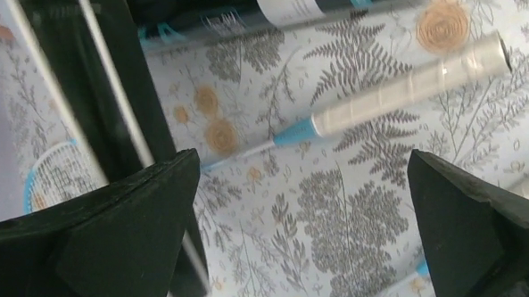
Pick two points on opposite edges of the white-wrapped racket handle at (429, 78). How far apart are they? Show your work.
Real size ≈ 15.5 cm
Opposite edges: (313, 120), (506, 51)
Size in the image = √((506 - 313)² + (120 - 51)²) = 205 px
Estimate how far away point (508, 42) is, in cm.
28.2
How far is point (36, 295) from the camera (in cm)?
6.3
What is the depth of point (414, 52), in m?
0.310
